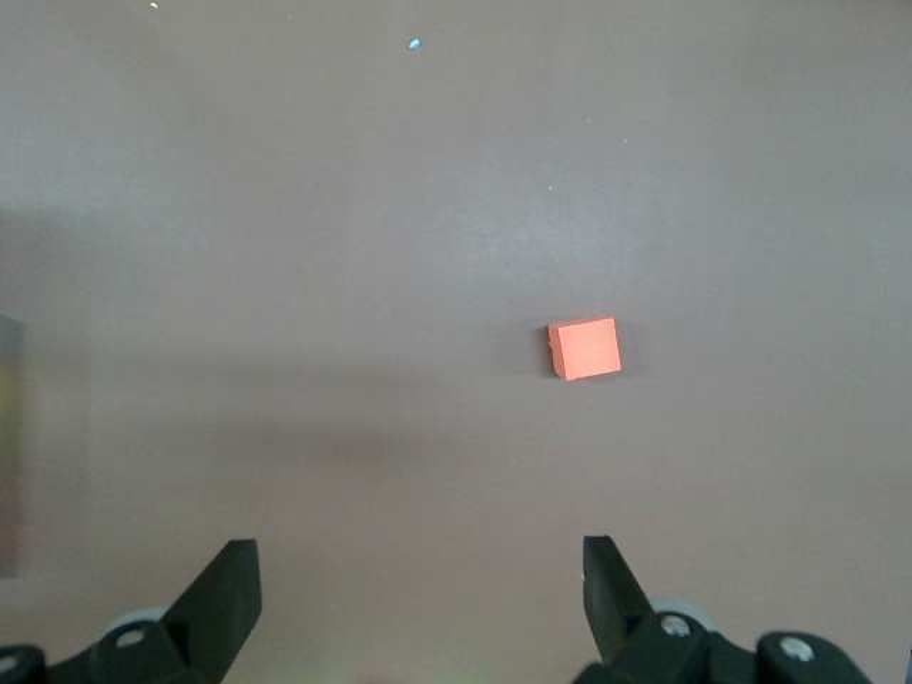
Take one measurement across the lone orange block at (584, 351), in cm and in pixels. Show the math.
Real size: about 6.4 cm
Edge pixels: (579, 319), (588, 377)
Size in the image = sqrt((588 - 579)^2 + (377 - 319)^2) = 59 px
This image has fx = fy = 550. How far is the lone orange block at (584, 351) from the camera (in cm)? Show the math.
Distance from the camera = focal length * real size / size in the image = 550 * 6.4 / 59 = 59.7 cm
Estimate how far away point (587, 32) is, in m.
0.62
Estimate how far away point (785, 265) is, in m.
0.65
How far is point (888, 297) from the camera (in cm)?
65.9
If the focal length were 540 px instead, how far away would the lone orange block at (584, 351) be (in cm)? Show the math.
Distance from the camera = focal length * real size / size in the image = 540 * 6.4 / 59 = 58.6 cm
